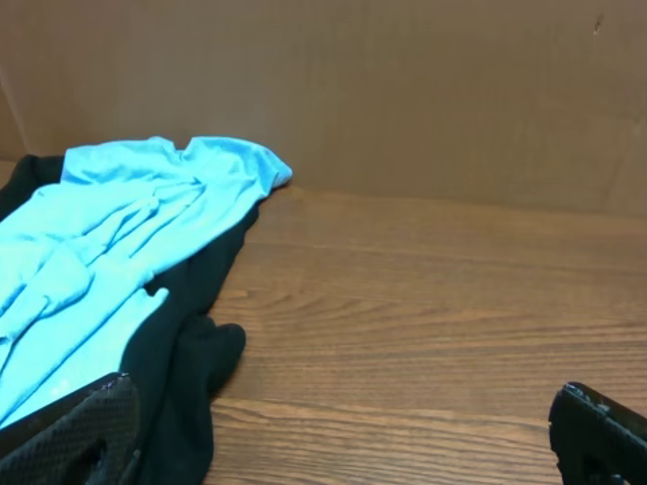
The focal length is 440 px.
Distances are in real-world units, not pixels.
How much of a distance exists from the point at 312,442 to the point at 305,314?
0.124 m

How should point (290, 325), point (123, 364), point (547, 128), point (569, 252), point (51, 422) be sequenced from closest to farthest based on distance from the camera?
point (51, 422)
point (123, 364)
point (290, 325)
point (569, 252)
point (547, 128)

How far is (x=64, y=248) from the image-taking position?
1.166 ft

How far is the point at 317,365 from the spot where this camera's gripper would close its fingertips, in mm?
242

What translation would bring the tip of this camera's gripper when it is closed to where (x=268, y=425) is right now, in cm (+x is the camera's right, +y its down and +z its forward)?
(-3.9, 8.4, 18.9)

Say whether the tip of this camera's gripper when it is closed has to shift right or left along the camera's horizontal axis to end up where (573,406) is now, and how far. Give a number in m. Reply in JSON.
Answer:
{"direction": "right", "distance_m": 0.046}

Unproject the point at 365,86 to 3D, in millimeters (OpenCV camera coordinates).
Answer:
(53, -192, 539)

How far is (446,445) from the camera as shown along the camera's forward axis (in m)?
0.275

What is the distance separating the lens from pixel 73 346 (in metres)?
0.297

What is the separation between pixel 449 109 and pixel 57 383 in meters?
0.494

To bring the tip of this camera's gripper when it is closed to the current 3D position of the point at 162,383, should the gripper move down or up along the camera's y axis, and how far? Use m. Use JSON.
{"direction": "down", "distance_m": 0.051}

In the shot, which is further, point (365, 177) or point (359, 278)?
point (365, 177)

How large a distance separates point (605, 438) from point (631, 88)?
59.9 cm

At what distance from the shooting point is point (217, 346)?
300 mm

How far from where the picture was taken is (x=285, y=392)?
30.7cm

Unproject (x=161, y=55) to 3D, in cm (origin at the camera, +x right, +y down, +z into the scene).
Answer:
(-19.4, -22.4, 53.5)

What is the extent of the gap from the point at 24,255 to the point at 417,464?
0.324 meters

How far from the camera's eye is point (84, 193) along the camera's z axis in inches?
17.97

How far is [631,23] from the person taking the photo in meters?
0.479

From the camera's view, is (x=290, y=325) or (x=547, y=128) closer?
(x=290, y=325)

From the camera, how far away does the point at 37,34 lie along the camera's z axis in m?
0.533

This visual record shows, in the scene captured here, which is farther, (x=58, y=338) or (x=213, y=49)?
(x=213, y=49)

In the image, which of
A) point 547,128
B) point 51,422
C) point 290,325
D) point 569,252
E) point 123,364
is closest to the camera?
point 51,422

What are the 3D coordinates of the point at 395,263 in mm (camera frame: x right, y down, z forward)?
(77, 22, 460)

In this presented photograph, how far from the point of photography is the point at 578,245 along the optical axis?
20.31 inches

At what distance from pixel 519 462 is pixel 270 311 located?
219 mm

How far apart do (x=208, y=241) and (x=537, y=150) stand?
43.7 cm
